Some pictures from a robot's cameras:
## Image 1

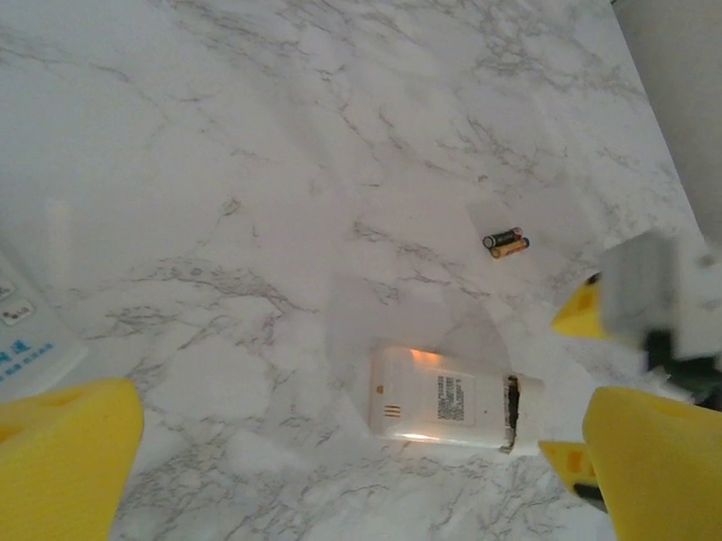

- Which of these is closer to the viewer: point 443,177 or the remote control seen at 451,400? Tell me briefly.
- The remote control seen at 451,400 is in front.
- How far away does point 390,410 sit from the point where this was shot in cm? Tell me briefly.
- Maybe 25.1cm.
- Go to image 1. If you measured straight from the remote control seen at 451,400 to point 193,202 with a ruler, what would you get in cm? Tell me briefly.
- Close to 19.2cm.
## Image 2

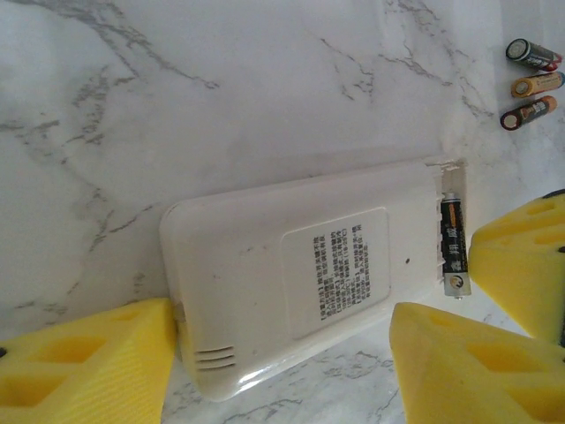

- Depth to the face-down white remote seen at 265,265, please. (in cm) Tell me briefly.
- The depth is 8.9cm.
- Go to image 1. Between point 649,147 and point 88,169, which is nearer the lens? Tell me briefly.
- Point 88,169 sits closer.
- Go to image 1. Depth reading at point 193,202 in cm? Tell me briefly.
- The camera is 24.5cm from point 193,202.
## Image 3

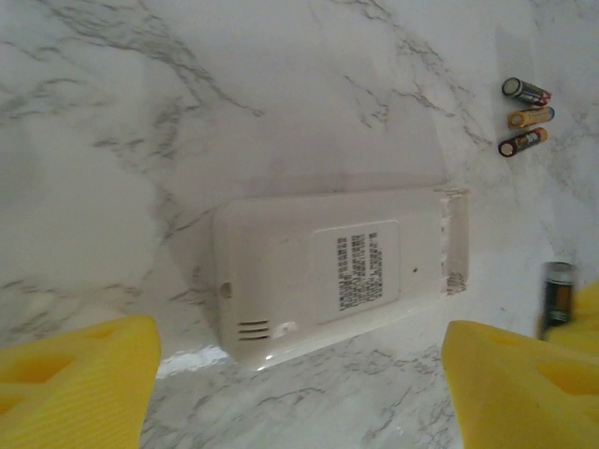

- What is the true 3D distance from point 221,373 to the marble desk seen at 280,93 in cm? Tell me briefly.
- I get 9.7cm.
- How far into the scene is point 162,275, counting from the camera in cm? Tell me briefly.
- 10.8cm, roughly.
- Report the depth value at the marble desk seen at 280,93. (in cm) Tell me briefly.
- 12.7cm, roughly.
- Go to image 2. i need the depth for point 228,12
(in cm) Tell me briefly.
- 9.6cm or so.
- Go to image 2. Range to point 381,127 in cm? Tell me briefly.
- I'd say 13.3cm.
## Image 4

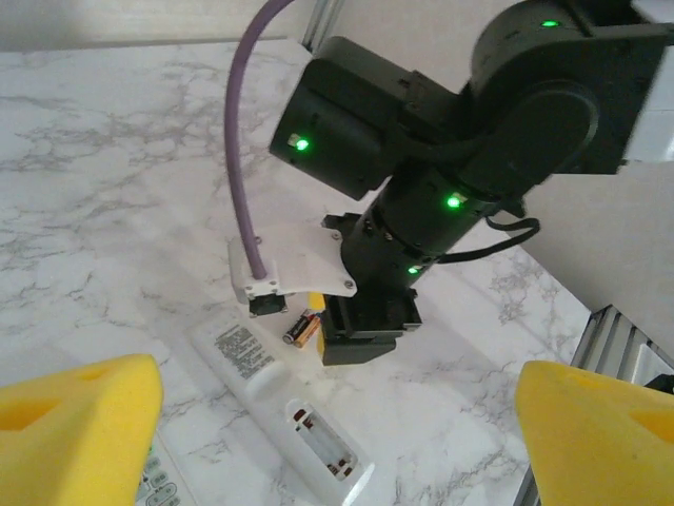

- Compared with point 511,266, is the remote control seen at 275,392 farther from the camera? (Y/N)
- N
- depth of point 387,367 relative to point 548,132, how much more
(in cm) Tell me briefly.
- Point 387,367 sits 24.8cm further back.
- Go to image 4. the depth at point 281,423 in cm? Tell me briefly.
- Maybe 31.9cm.
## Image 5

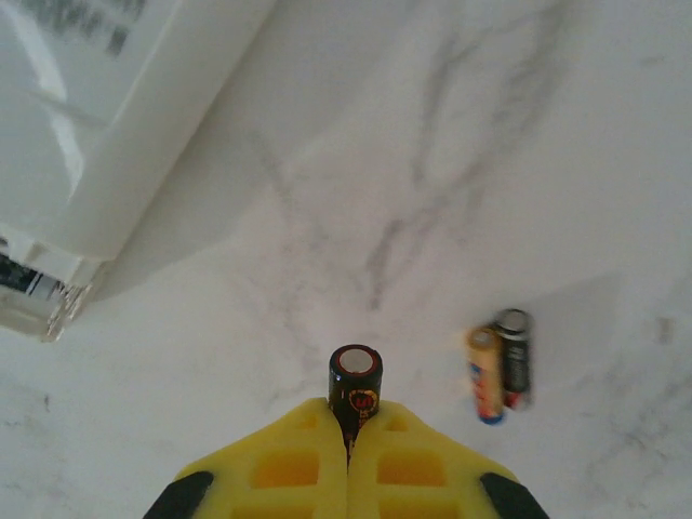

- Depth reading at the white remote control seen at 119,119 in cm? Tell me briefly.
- Its depth is about 6.9cm.
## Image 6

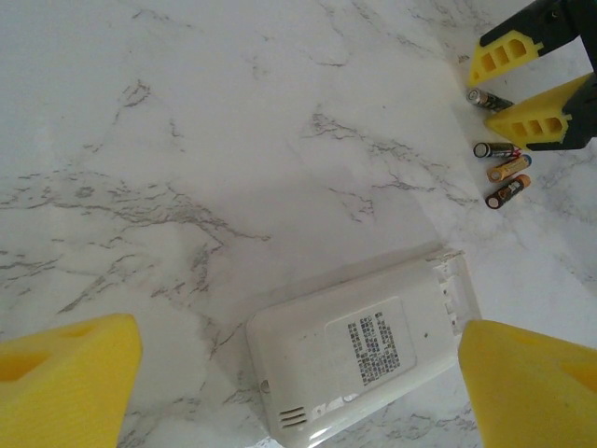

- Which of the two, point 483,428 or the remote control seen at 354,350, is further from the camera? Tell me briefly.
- Probably the remote control seen at 354,350.
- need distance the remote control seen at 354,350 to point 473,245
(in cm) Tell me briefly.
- Around 12.0cm, point to point.
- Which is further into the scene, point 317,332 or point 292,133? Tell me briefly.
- The more distant is point 292,133.
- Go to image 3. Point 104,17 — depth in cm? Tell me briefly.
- That's 9.5cm.
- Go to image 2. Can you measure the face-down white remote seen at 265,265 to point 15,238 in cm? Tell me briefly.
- Just about 5.6cm.
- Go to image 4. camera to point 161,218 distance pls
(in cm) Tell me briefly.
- About 41.1cm from the camera.
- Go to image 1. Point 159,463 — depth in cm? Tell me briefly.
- 20.0cm, roughly.
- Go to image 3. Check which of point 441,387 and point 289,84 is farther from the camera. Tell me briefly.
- Point 441,387 is the more distant one.
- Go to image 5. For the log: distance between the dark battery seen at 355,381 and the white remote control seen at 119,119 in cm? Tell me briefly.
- Approximately 6.0cm.
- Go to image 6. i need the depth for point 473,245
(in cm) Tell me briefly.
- Its depth is about 22.3cm.
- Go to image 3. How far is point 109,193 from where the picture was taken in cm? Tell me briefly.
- Point 109,193 sits about 9.9cm away.
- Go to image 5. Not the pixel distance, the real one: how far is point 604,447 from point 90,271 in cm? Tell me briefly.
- Around 21.6cm, point to point.
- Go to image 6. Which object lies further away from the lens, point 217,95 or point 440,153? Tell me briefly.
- I'd go with point 440,153.
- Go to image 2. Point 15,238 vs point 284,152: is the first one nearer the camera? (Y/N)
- Y
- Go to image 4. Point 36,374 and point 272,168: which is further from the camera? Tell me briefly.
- The farther one is point 272,168.
